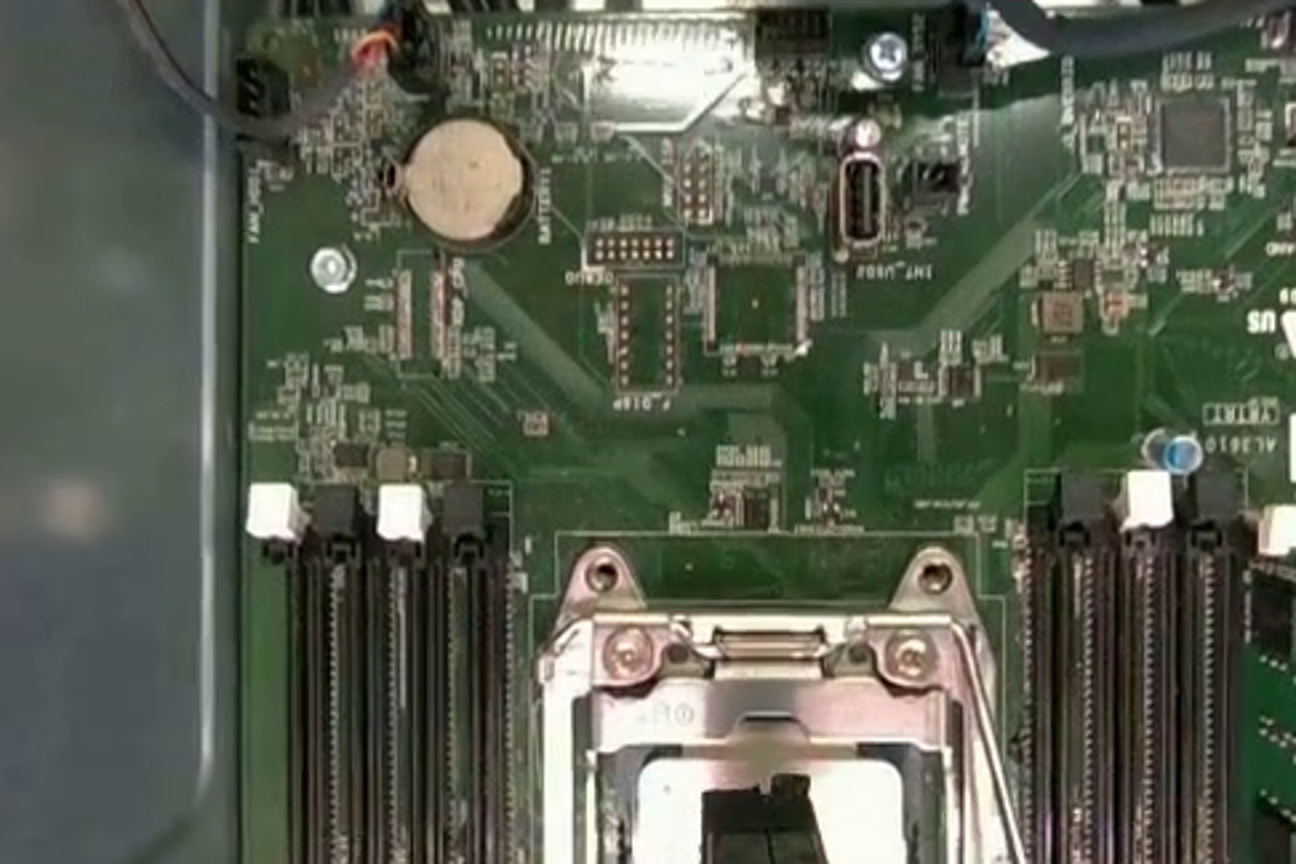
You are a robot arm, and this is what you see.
How wide do my fingers need to spread to hold the chip at column 1193, row 121?
A: 1.2 centimeters
B: 2.2 centimeters
C: 4.1 centimeters
-> A: 1.2 centimeters
